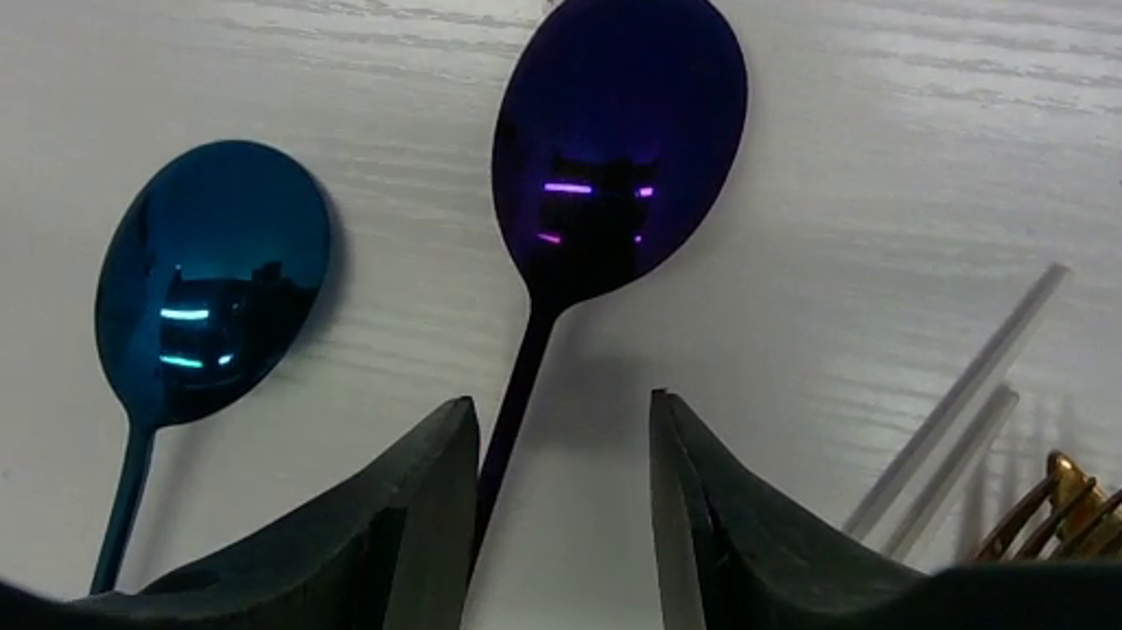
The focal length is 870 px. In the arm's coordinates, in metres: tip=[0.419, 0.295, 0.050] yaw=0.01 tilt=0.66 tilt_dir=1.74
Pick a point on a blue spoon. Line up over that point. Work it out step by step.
Blue spoon: pixel (217, 263)
Spot straight below the gripper: (578, 381)
Gap right in the picture ≈ -0.066 m
Gap up in the picture ≈ 0.025 m
Picture right, in the arm's axes = (cos(yaw), sin(yaw)) = (cos(0.01), sin(0.01)) = (1.000, 0.010)
Picture up, in the arm's axes = (-sin(yaw), cos(yaw)) = (-0.010, 1.000)
Move = gap right × picture right + gap up × picture up = -0.066 × (1.000, 0.010) + 0.025 × (-0.010, 1.000) = (-0.066, 0.024) m
Target = tip + move = (0.419, 0.295) + (-0.066, 0.024) = (0.353, 0.319) m
Length of the move = √((-0.066)² + 0.024²) = 0.070 m
Lined up to begin with (within 0.02 m)? 0.070 ≥ 0.02, so no
